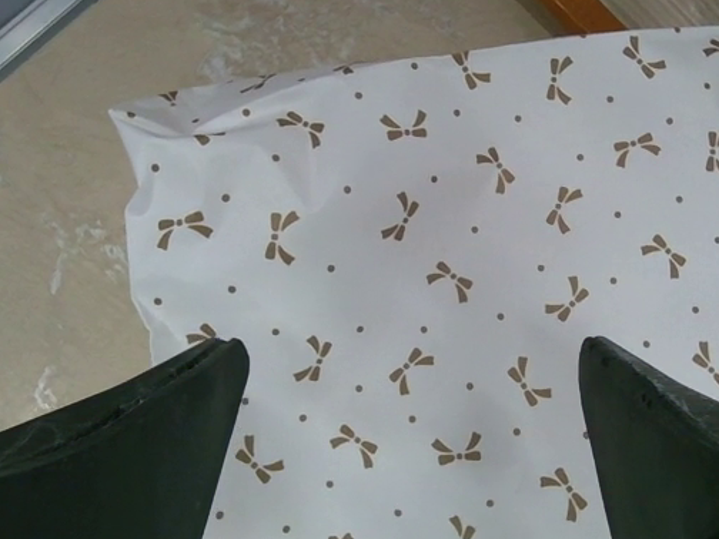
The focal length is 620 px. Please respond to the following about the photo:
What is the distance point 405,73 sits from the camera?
21.5cm

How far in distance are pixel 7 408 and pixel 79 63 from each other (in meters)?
0.153

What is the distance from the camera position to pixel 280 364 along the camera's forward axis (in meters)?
0.220

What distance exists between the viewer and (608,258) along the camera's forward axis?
0.221 metres

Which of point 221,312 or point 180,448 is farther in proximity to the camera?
point 221,312

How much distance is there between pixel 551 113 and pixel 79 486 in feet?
0.646

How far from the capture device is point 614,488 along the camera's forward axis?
11.6 centimetres

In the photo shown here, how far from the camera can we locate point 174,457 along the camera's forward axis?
116mm

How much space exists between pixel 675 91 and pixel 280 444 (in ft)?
0.649

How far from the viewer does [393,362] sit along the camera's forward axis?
225 millimetres

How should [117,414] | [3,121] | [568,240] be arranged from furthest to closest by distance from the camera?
[3,121] → [568,240] → [117,414]

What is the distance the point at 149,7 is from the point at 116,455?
0.249 m

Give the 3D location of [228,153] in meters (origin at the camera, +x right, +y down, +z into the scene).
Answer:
(-0.041, -0.038, 0.205)

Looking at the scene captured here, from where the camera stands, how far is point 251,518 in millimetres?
223

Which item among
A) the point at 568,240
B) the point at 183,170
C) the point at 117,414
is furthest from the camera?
the point at 568,240

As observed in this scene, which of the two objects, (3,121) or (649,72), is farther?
(3,121)

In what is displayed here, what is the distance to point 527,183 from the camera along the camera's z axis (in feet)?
0.741

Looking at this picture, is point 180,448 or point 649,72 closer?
point 180,448

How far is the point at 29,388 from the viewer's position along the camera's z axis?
0.284m

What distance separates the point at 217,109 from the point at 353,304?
8.2cm

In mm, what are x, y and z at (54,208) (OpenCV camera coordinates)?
(-131, -27, 285)

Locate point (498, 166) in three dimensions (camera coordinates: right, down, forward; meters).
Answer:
(0.053, -0.039, 0.226)

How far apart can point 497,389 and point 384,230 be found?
0.070 m
